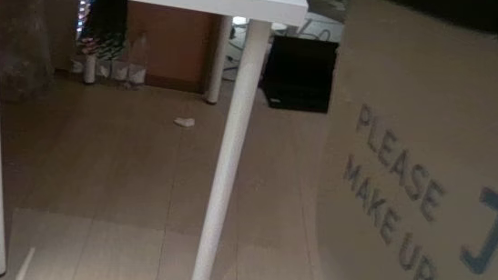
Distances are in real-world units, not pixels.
The vector from pixel x=75, y=86 to pixel x=182, y=86 has a length of 0.43 m.
Pixel x=117, y=238 sits 1.51 m from the camera.
Pixel x=47, y=237 appears at a camera distance of 1.45 m.
In camera coordinates, pixel x=182, y=86 has a depth of 2.38 m.
Pixel x=75, y=86 lies at roughly 2.17 m from the camera.
Of the two, pixel x=221, y=81 and pixel x=42, y=151, the one nearest the camera is pixel x=42, y=151.
